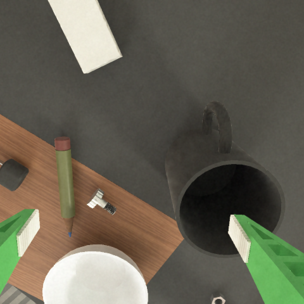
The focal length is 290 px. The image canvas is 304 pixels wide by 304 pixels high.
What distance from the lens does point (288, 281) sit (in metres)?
0.092

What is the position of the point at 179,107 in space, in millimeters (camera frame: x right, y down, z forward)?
(29, -48, 316)

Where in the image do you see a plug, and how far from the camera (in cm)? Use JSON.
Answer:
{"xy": [8, 173], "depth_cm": 30.7}

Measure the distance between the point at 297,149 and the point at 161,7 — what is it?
215 millimetres

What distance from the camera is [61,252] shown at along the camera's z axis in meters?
0.365

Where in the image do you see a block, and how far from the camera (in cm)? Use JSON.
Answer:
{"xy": [87, 32], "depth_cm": 26.8}

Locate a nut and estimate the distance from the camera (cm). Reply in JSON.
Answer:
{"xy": [217, 296], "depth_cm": 38.1}

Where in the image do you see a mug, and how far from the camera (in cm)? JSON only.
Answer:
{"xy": [218, 185], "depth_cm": 34.0}

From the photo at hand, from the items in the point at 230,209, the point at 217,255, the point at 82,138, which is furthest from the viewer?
the point at 82,138

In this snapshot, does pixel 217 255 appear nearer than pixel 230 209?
Yes

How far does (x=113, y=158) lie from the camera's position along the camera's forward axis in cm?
33.1

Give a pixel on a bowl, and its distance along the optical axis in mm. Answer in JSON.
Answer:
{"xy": [95, 278], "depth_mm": 372}

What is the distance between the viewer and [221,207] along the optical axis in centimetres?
30.9

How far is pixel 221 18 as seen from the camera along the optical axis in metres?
0.292

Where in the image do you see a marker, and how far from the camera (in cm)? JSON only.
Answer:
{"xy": [65, 180], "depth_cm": 31.9}

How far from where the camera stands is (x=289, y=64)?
0.307 m

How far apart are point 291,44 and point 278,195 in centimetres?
16.8

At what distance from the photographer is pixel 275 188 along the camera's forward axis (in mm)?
229

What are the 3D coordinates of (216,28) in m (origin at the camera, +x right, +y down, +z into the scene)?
(0.066, -0.125, 0.295)

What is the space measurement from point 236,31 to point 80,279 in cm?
34.8

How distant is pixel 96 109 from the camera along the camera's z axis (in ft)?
1.030

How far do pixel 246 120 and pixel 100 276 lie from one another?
267mm
